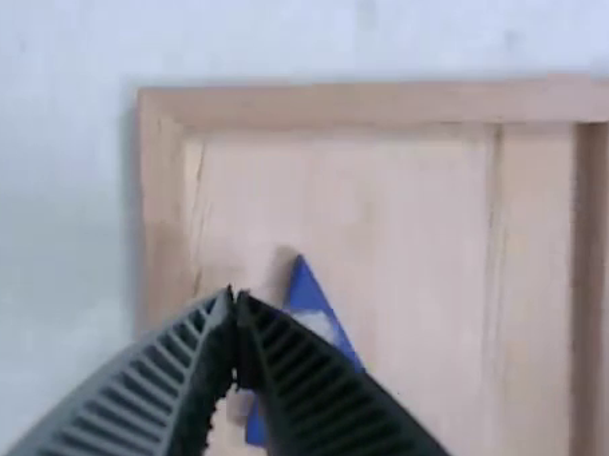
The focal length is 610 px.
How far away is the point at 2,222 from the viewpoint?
0.14m

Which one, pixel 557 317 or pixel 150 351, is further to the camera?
pixel 557 317

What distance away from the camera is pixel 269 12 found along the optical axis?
0.433ft

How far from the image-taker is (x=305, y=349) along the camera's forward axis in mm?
110

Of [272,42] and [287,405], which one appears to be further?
[272,42]

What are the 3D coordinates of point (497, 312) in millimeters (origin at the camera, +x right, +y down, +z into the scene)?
(45, 19, 148)

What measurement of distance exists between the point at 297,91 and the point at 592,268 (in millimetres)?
79

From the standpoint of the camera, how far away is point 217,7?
0.13 metres

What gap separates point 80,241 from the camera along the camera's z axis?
138 millimetres

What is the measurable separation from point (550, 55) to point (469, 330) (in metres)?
0.07

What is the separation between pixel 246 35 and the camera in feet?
0.43

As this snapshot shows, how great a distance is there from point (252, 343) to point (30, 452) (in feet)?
0.14

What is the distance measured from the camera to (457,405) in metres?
0.15

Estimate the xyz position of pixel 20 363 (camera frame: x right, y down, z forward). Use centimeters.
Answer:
(-6.7, 3.2, 14.2)

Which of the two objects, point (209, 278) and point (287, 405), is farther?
point (209, 278)

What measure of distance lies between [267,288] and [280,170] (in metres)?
0.03

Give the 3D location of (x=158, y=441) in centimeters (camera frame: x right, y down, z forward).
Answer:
(-2.1, 3.1, 9.0)

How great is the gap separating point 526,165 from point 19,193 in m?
0.12

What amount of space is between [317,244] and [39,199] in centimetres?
6.5

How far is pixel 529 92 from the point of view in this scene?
13.6cm

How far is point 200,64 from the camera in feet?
0.44
